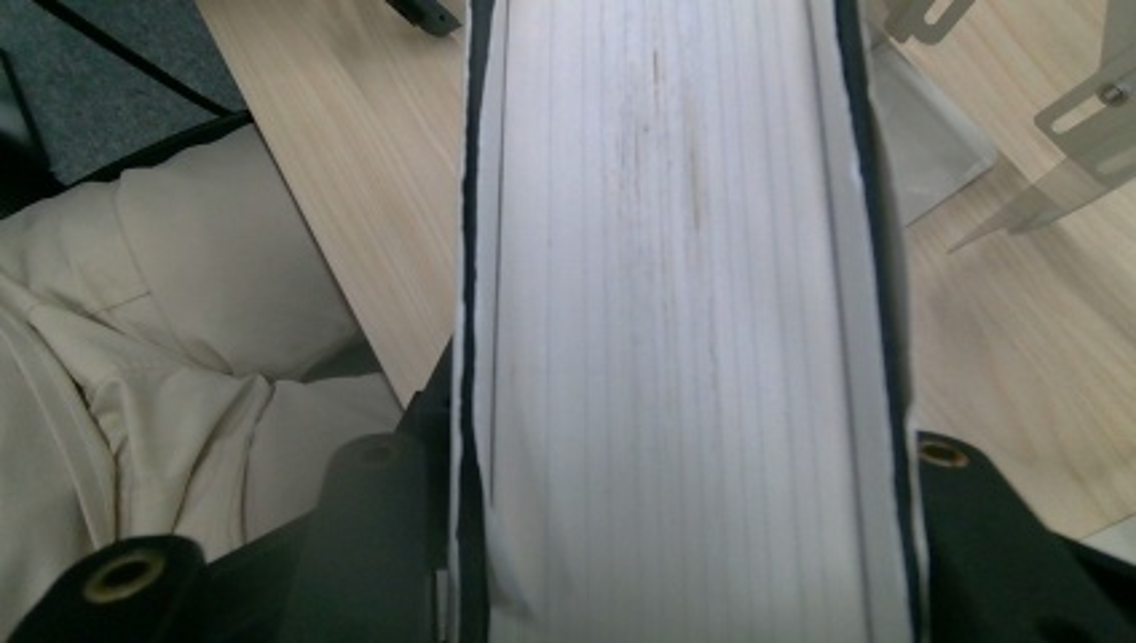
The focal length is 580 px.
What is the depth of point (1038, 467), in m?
0.26
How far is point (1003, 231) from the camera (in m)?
0.28
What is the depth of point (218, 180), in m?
0.42
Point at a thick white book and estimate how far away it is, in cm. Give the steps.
Position in the image: (676, 408)
Edges: (462, 321), (882, 321)
Apparent size = 882 - 462 = 420 px
True size ~ 4.8 cm
Distance = focal length * true size / apparent size = 580 * 4.8 / 420 = 6.6 cm
